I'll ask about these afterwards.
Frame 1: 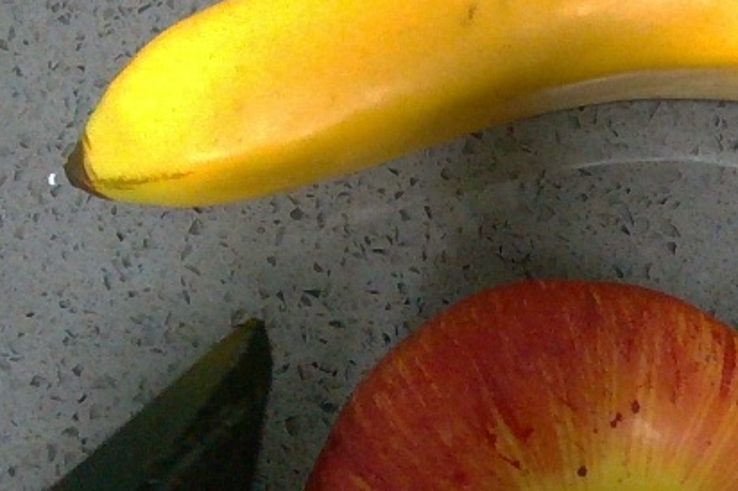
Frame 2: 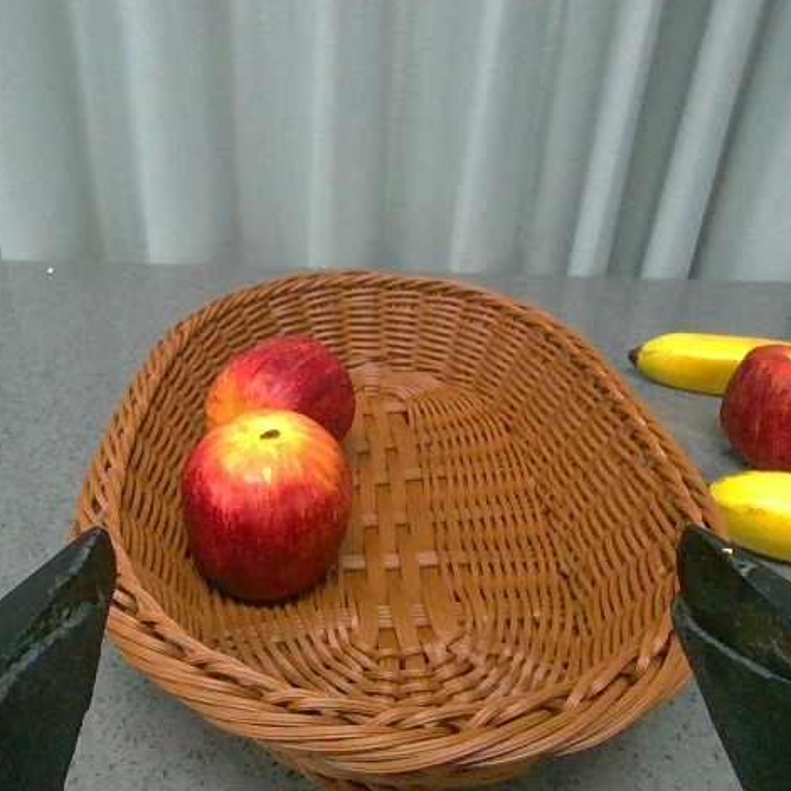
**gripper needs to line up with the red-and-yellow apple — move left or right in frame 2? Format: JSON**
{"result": "left"}

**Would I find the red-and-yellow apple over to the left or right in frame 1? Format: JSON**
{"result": "right"}

